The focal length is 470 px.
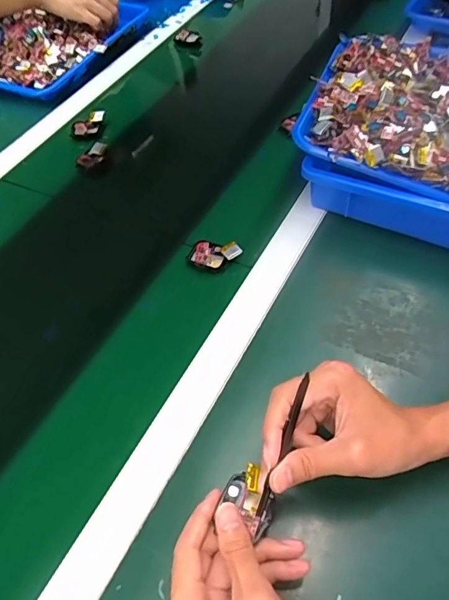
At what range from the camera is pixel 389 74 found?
1.888ft

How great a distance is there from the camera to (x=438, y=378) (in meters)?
0.438

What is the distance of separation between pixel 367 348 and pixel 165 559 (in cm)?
26.1

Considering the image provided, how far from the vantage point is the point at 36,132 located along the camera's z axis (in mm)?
730

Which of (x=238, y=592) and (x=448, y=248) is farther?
(x=448, y=248)

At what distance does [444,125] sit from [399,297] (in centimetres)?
20.9

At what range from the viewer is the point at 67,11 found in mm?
815

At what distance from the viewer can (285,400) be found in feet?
1.086

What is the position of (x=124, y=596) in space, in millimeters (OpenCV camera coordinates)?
(-75, 222, 351)

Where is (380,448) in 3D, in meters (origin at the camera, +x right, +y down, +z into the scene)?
(0.108, 0.103, 0.324)

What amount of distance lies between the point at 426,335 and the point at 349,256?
125mm

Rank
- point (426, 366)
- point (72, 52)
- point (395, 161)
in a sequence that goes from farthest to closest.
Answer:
1. point (72, 52)
2. point (395, 161)
3. point (426, 366)

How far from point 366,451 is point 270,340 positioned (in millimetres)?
169

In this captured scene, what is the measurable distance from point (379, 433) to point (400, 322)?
178mm

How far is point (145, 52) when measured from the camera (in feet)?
2.770

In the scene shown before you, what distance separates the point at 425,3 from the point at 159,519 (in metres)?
0.925

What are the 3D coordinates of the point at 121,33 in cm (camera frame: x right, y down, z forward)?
(-18.8, -48.3, 85.1)

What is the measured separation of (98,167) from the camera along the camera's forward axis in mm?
665

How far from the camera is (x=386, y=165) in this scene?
0.489 meters

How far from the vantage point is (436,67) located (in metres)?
0.561

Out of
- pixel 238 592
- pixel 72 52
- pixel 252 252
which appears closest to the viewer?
pixel 238 592

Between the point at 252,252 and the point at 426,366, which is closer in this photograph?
the point at 426,366

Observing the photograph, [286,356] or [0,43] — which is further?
[0,43]
